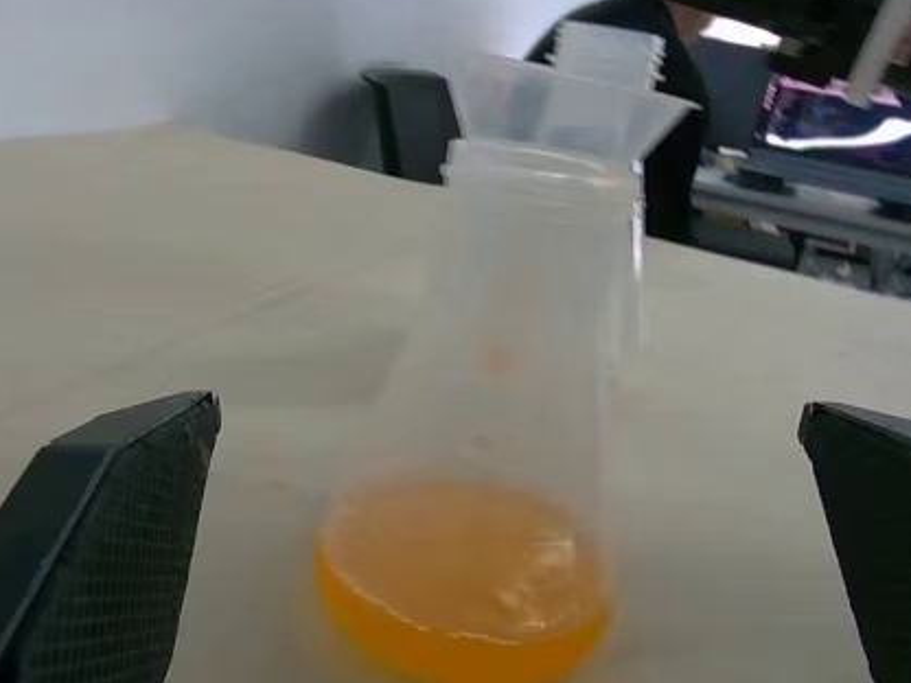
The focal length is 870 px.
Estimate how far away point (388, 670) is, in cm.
22.4
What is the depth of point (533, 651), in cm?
22.8
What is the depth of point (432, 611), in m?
0.229
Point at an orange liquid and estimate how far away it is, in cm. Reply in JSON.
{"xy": [489, 589], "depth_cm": 23.9}
